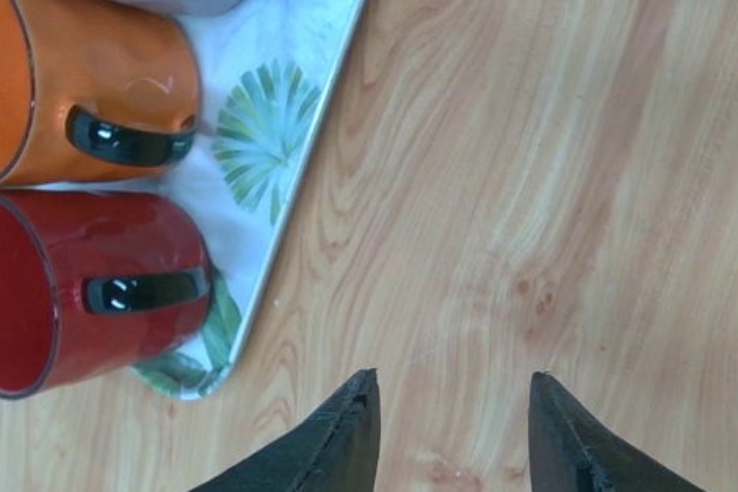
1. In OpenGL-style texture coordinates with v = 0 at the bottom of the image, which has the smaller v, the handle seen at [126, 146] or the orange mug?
The handle.
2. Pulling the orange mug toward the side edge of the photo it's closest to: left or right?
Left.
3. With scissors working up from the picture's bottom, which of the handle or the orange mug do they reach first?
The handle.
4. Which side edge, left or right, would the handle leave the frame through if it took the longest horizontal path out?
Right.
